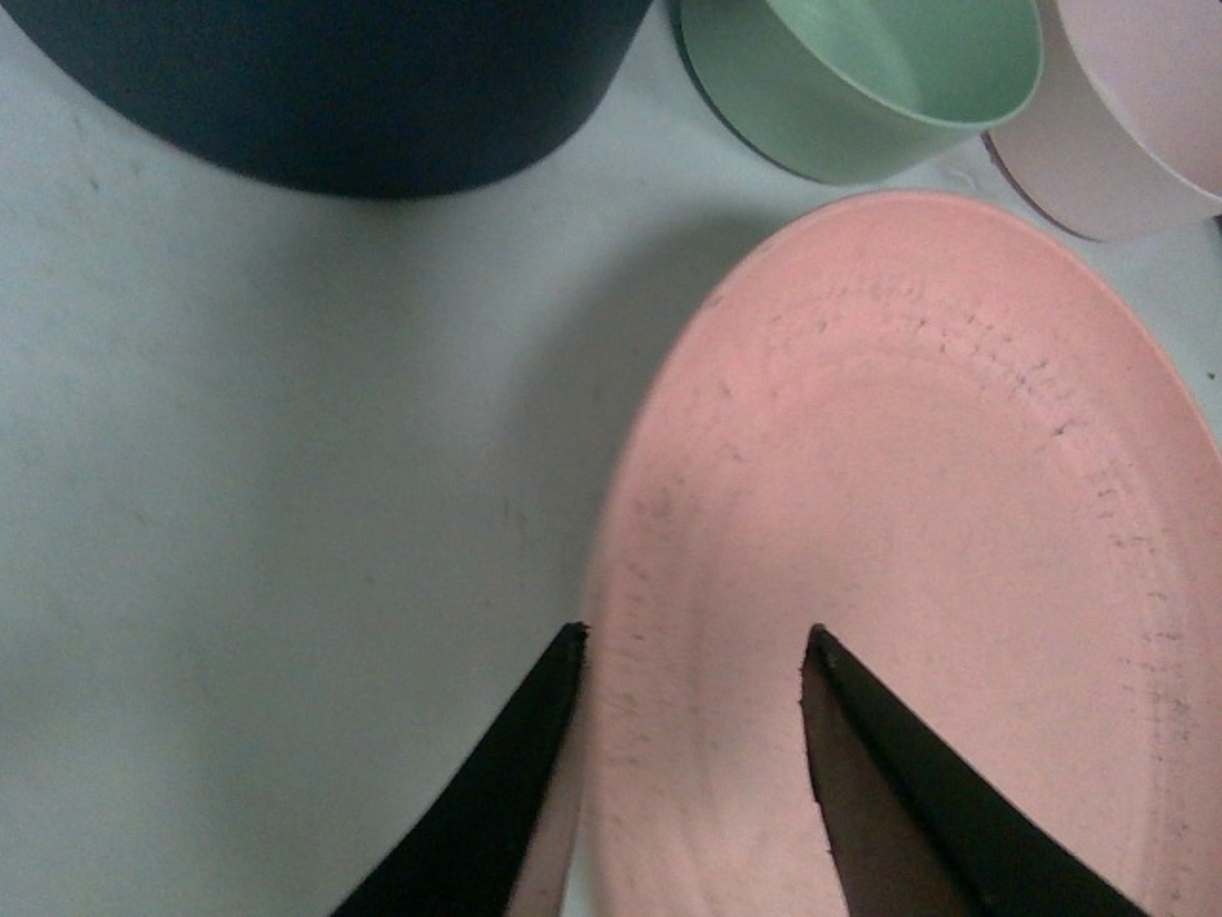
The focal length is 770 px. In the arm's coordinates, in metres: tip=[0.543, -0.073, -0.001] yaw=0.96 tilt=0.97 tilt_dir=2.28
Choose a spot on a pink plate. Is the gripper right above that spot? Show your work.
Pink plate: at (917, 574)
Where the gripper would land: (526, 691)
Offset right in the picture ≈ 0.099 m
Offset up in the picture ≈ 0.034 m
Picture right, in the arm's axes = (cos(yaw), sin(yaw)) = (cos(0.96), sin(0.96)) = (0.574, 0.819)
Picture up, in the arm's axes = (-sin(yaw), cos(yaw)) = (-0.819, 0.574)
Move = offset right * picture right + offset up * picture up = 0.099 * (0.574, 0.819) + 0.034 * (-0.819, 0.574) = (0.029, 0.101) m
Goal = tip + move = (0.543, -0.073) + (0.029, 0.101) = (0.572, 0.028) m
Distance to move = sqrt(0.029^2 + 0.101^2) = 0.105 m
Lined up (within 0.02 m)? 0.105 >= 0.02, so no
